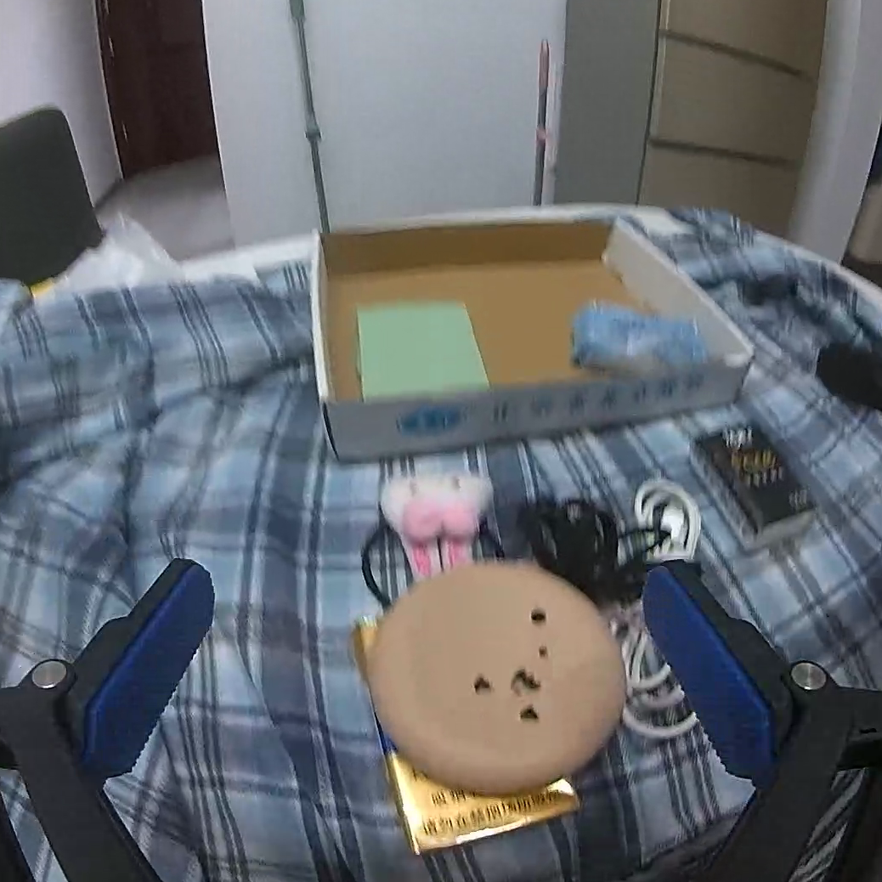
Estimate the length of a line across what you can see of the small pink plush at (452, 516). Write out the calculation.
Physical span ~ 4.0 cm
Endpoints: (392, 530), (487, 508)
Apparent span = sqrt((487 - 392)**2 + (530 - 508)**2) = 98 px
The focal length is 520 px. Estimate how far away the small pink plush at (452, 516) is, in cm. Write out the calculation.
Depth = focal length * physical span / apparent span = 520 * 4.0 / 98 = 21.2 cm
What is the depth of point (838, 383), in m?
0.127
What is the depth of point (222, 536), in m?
0.206
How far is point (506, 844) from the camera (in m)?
0.126
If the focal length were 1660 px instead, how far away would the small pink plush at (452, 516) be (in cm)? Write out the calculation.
Depth = focal length * physical span / apparent span = 1660 * 4.0 / 98 = 67.8 cm
